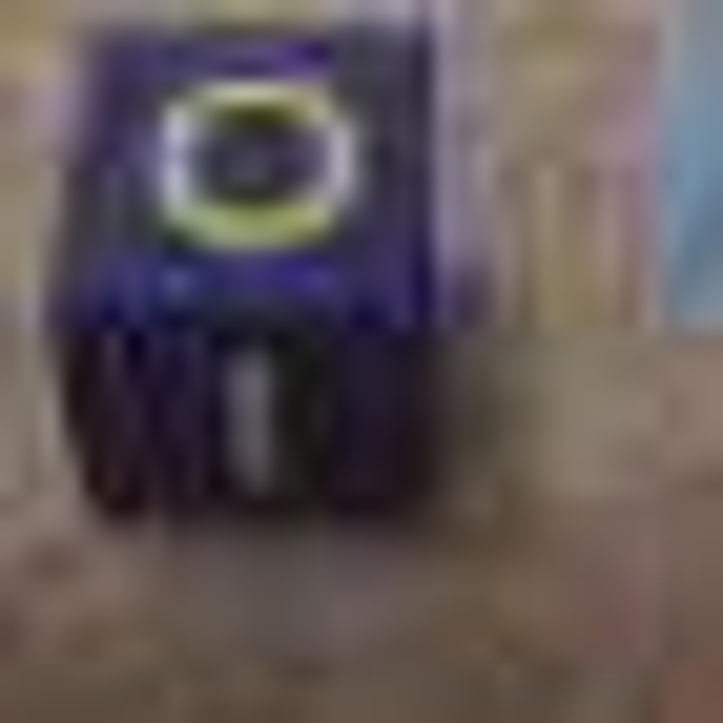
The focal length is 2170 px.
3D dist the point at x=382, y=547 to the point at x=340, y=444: 1.8 cm
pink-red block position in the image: no pink-red block in this image
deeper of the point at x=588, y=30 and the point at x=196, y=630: the point at x=588, y=30
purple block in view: true
